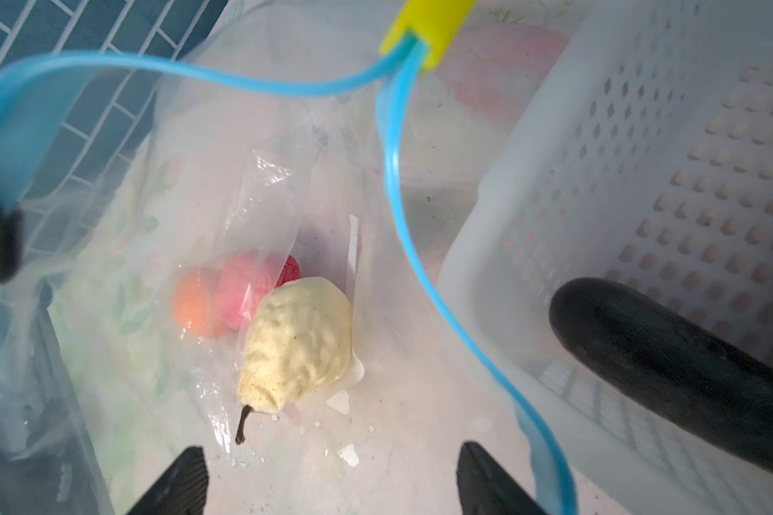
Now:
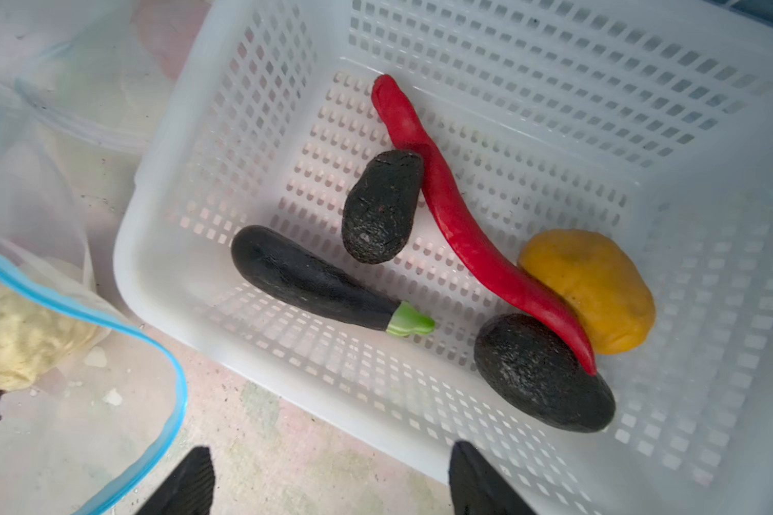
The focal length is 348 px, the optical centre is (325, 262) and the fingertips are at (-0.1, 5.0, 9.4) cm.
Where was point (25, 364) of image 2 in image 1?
[280, 387]
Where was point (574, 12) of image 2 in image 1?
out of view
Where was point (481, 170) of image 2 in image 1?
out of view
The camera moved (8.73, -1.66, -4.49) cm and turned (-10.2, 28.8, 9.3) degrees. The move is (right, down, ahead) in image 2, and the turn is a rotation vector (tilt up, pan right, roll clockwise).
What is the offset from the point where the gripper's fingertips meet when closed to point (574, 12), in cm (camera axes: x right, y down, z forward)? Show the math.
Match in image 1: out of view, so can't triangulate
Estimated depth ≈ 19.9 cm
Right of the camera ≈ 14.3 cm
Down from the camera ≈ -13.5 cm
Offset = (right, down, depth) - fingertips = (14.3, -13.5, 19.9) - (-0.1, 5.0, 9.4) = (14.4, -18.5, 10.5) cm
Between the fingers? no
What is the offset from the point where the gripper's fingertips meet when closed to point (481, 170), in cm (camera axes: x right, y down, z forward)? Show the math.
Match in image 1: out of view, so can't triangulate
Estimated depth ≈ 28.8 cm
Right of the camera ≈ 13.0 cm
Down from the camera ≈ -7.2 cm
Offset = (right, down, depth) - fingertips = (13.0, -7.2, 28.8) - (-0.1, 5.0, 9.4) = (13.1, -12.2, 19.4) cm
Between the fingers? no
